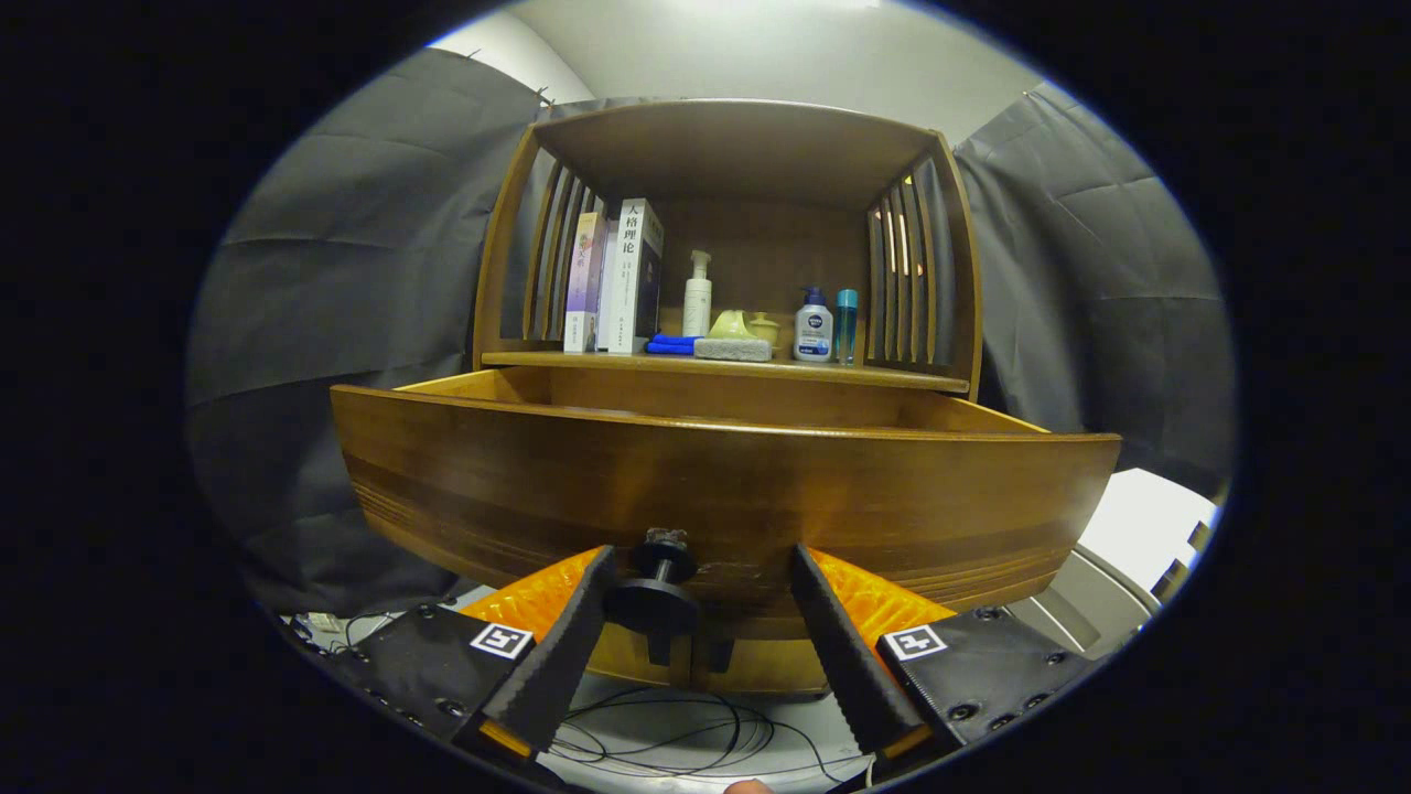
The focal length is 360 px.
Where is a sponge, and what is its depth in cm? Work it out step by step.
Position in the image: (712, 349)
Edge pixels: (693, 349), (769, 349)
Apparent size = 769 - 693 = 76 px
True size: about 7.5 cm
Depth = focal length * true size / apparent size = 360 * 7.5 / 76 = 35.5 cm
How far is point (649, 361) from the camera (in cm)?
33.2
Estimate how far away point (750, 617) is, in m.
0.151
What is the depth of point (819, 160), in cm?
41.9
